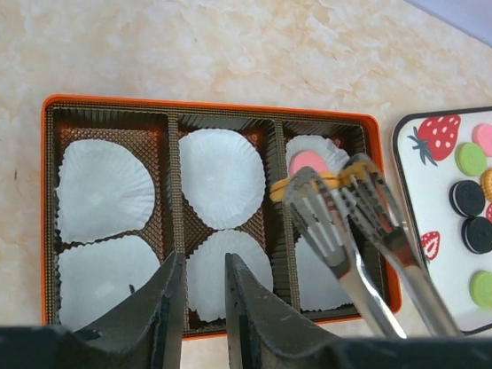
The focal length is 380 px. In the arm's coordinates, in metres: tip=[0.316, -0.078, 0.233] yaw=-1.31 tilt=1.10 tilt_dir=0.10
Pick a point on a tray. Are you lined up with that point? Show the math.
Tray: at (425, 200)
Spot straight below the gripper: (131, 280)
Gap right in the picture ≈ 0.347 m
Gap up in the picture ≈ 0.099 m
Picture right, in the arm's axes = (cos(yaw), sin(yaw)) = (cos(-1.31), sin(-1.31)) = (0.258, -0.966)
Picture up, in the arm's axes = (-sin(yaw), cos(yaw)) = (0.966, 0.258)
Move = gap right × picture right + gap up × picture up = 0.347 × (0.258, -0.966) + 0.099 × (0.966, 0.258) = (0.185, -0.310) m
Goal = tip + move = (0.316, -0.078) + (0.185, -0.310) = (0.501, -0.388) m
Length of the move = √(0.185² + (-0.310)²) = 0.361 m
Lined up (within 0.02 m)? 0.361 ≥ 0.02, so no
